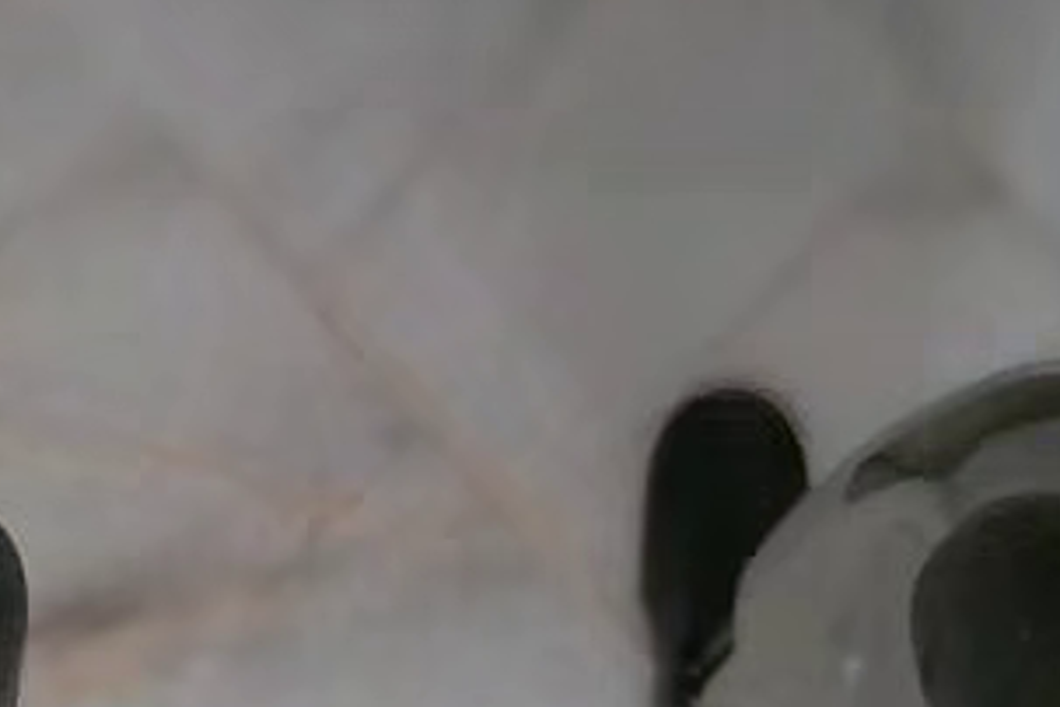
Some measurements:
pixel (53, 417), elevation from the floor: 0.000 m
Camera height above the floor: 0.595 m
